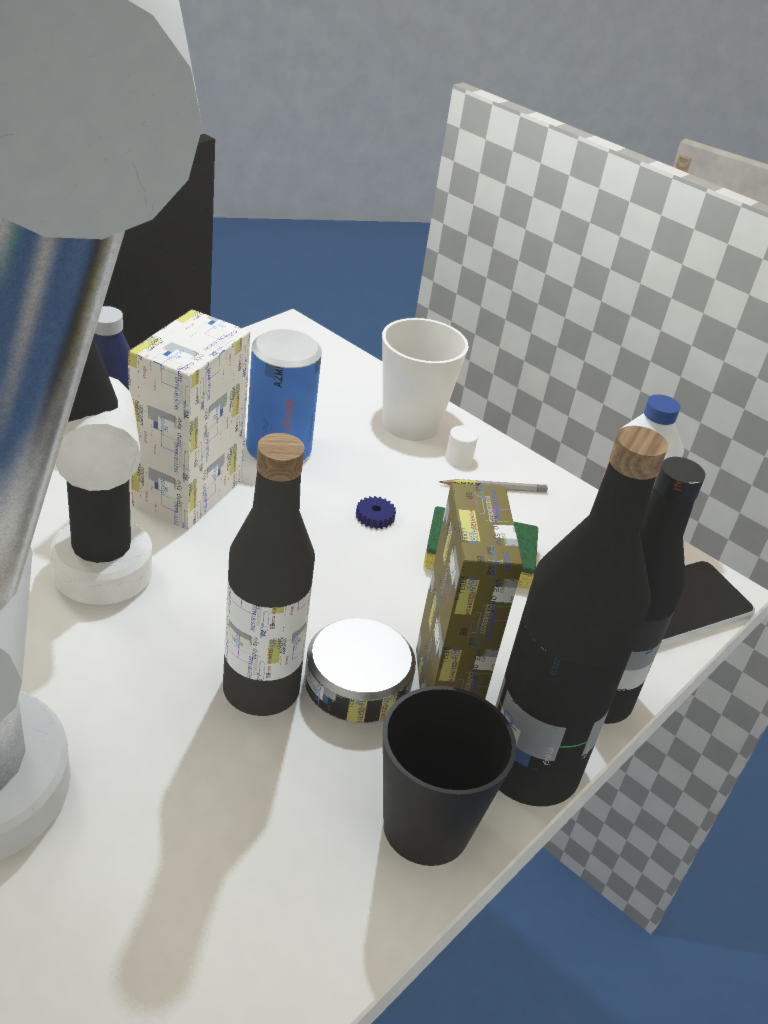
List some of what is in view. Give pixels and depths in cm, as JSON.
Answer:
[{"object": "gear", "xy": [375, 512], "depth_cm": 99.6}, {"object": "cylinder", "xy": [461, 446], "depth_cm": 106.9}]

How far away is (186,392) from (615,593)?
400 millimetres

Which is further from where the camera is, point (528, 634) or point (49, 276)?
point (528, 634)

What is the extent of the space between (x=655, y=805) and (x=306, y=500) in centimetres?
88.8

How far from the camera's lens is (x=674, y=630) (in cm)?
92.5

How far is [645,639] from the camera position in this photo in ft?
2.569

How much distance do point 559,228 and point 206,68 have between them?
2.370 metres

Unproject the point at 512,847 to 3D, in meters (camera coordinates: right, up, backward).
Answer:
(0.090, -0.235, -0.743)

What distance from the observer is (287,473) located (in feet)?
2.229

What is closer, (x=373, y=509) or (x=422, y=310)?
(x=373, y=509)

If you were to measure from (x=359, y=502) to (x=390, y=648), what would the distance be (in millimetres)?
213

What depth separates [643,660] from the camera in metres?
0.800

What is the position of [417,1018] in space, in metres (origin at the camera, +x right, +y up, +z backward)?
(0.050, -0.752, -1.575)

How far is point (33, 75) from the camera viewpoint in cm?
39.2

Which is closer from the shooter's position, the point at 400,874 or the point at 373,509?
the point at 400,874

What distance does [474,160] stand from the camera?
1353 mm

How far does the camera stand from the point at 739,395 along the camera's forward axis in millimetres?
1232

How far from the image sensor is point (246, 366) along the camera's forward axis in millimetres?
940
